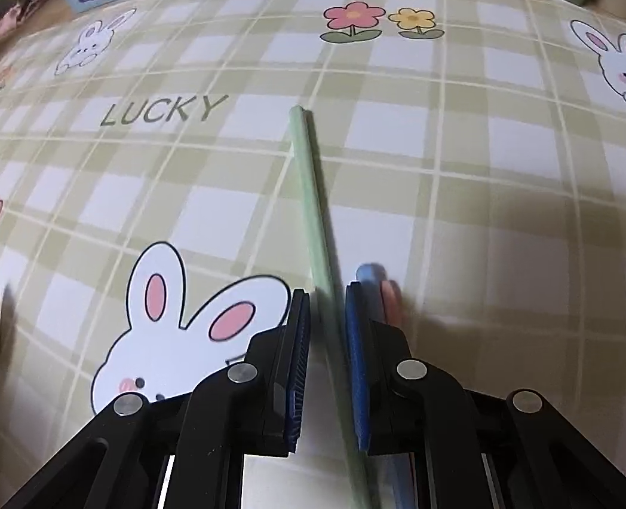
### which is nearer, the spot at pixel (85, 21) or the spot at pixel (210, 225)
The spot at pixel (210, 225) is the nearer one.

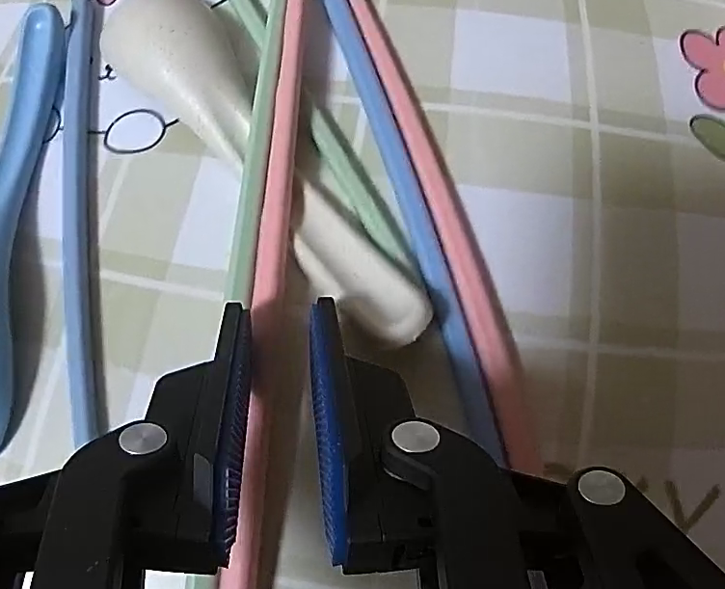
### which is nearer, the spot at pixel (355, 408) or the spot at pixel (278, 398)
The spot at pixel (355, 408) is the nearer one.

